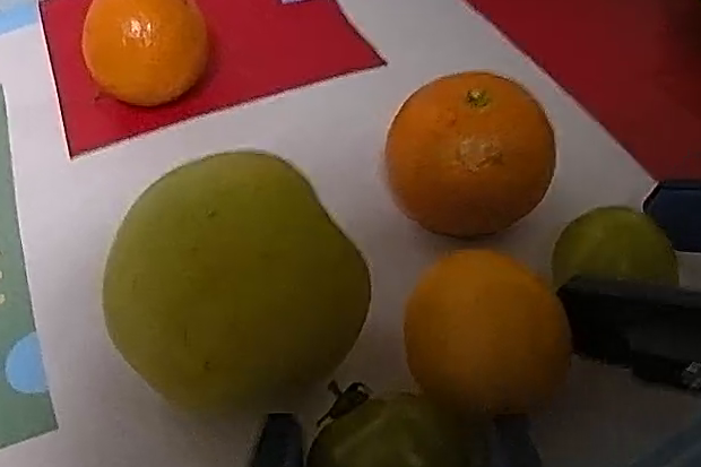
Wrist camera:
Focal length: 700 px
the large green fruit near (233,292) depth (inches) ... 4
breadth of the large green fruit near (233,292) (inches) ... 2
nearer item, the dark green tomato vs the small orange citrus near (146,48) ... dark green tomato
